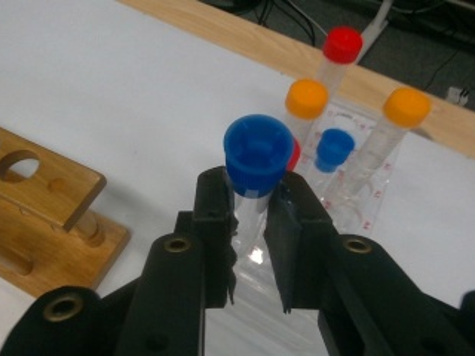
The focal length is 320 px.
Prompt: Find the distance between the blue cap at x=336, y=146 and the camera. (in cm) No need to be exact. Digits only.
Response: 15

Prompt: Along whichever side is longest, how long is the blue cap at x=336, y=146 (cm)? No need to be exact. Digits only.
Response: 2

